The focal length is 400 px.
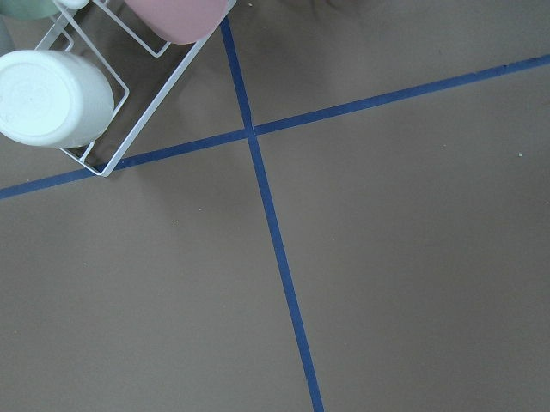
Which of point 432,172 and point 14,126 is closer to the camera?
point 14,126

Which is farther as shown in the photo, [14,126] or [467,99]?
[467,99]

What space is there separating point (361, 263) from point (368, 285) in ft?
0.076

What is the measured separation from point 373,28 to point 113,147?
0.295 m

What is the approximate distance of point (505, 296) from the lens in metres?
0.397

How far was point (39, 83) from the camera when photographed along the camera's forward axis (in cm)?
24.8

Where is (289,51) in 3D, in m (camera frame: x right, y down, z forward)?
(0.015, -0.162, 0.413)

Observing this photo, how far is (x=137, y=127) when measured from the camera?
0.408 meters

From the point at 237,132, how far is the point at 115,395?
29.2 centimetres

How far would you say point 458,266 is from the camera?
39.9 cm

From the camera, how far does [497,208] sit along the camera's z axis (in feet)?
1.316

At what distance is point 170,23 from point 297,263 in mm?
244

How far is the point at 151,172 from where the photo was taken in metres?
0.409

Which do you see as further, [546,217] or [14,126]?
[546,217]

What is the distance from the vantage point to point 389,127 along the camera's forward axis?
40.7 centimetres

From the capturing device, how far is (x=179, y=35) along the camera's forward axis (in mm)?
324

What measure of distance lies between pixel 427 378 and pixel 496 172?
0.717 feet

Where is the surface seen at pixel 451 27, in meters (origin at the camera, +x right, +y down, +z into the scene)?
(0.182, -0.186, 0.411)

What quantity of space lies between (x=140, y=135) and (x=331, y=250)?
0.749ft

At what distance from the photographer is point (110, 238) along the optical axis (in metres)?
0.407

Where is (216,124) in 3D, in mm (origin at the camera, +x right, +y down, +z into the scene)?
(-60, -85, 410)
